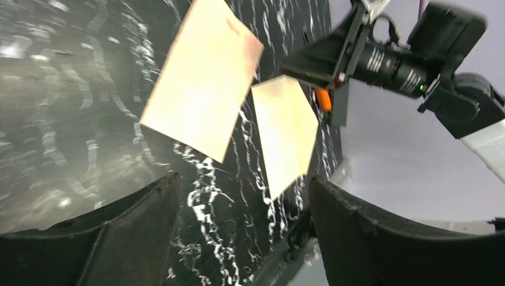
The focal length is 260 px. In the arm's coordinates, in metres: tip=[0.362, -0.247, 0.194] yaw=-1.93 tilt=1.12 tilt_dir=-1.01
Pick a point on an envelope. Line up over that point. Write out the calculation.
Envelope: pixel (200, 89)
Going straight down, the gripper lands at: (108, 153)
Error right in the image ≈ 0.120 m
Error up in the image ≈ 0.076 m
Image right, in the arm's axes = (cos(yaw), sin(yaw)) = (cos(-1.93), sin(-1.93)) = (-0.352, -0.936)
Image up, in the arm's axes = (-sin(yaw), cos(yaw)) = (0.936, -0.352)
Move = error right · image right + error up · image up = 0.120 · (-0.352, -0.936) + 0.076 · (0.936, -0.352) = (0.029, -0.139) m
Goal = tip + move = (0.362, -0.247) + (0.029, -0.139) = (0.391, -0.386) m
Distance to move = √(0.029² + (-0.139)²) = 0.142 m
Already lined up (within 0.02 m)? 0.142 ≥ 0.02, so no
